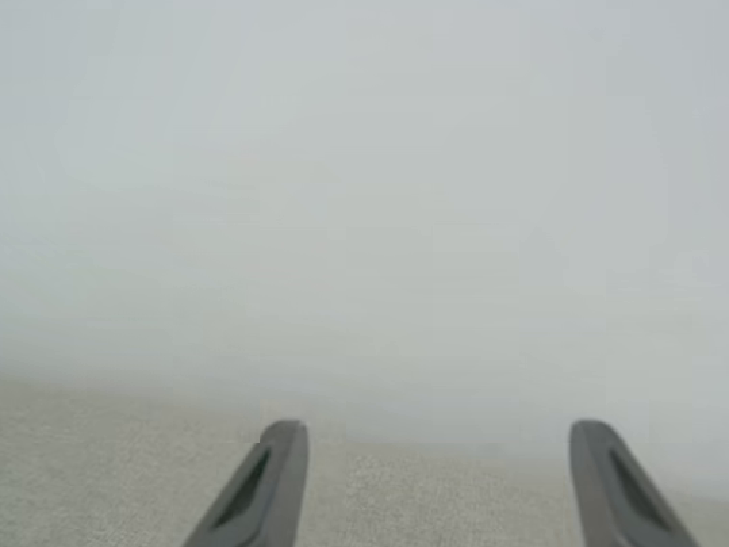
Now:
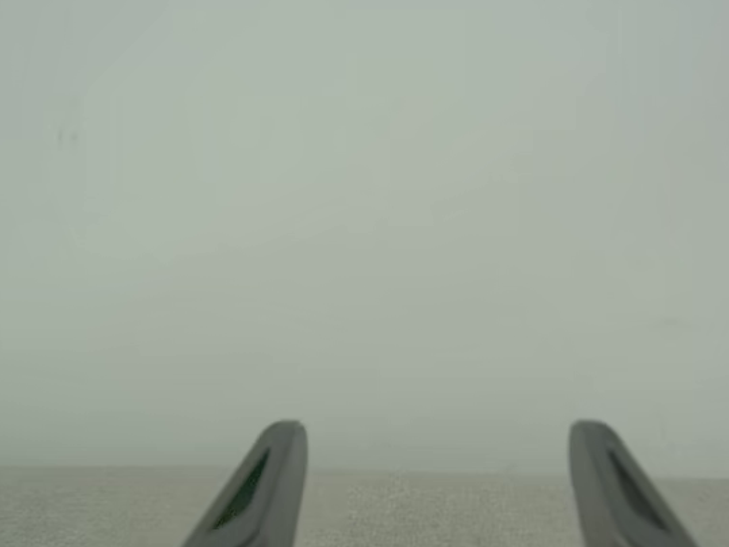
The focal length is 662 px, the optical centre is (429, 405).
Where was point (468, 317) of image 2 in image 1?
[471, 285]
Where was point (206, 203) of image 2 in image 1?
[206, 120]
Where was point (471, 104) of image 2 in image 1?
[507, 54]
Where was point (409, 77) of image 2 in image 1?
[443, 13]
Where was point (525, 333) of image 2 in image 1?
[528, 311]
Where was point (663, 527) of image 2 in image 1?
on the gripper
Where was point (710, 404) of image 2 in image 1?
[708, 413]
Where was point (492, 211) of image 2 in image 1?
[513, 177]
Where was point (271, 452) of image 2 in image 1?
on the gripper
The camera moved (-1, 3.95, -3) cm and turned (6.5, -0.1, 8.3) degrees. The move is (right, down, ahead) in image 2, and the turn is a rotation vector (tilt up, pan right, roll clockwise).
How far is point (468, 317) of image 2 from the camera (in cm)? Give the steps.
Match in image 1: (471, 285)
Lens distortion: small
Without the rotation = (471, 285) rotated by (-6.5, 0.1, -8.3) degrees = (459, 356)
Parallax in y = 356 - 317 = 39 px
Pixels from centre = 356 - 405 = -49 px
Depth = (focal length * move down - pixels from centre * move ahead) / parallax = (662 * 3.95 - (-49) * (-3)) / 39 = (2614.9 - 147) / 39 = 2467.9 / 39 = 63.3 cm
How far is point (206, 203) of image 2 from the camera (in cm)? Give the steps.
Match in image 1: (206, 120)
Lens distortion: small
Without the rotation = (206, 120) rotated by (-6.5, 0.1, -8.3) degrees = (184, 238)
Parallax in y = 238 - 203 = 35 px
Pixels from centre = 238 - 405 = -167 px
Depth = (focal length * move down - pixels from centre * move ahead) / parallax = (662 * 3.95 - (-167) * (-3)) / 35 = (2614.9 - 501) / 35 = 2113.9 / 35 = 60.4 cm
